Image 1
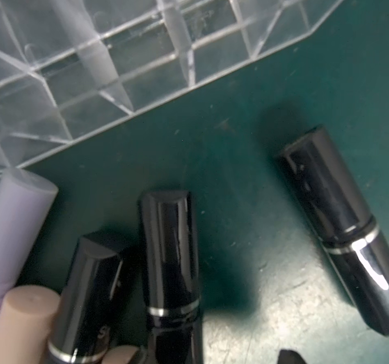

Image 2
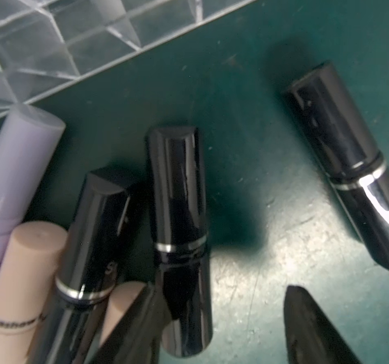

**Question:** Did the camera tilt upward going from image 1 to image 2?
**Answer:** no

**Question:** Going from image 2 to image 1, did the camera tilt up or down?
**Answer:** up

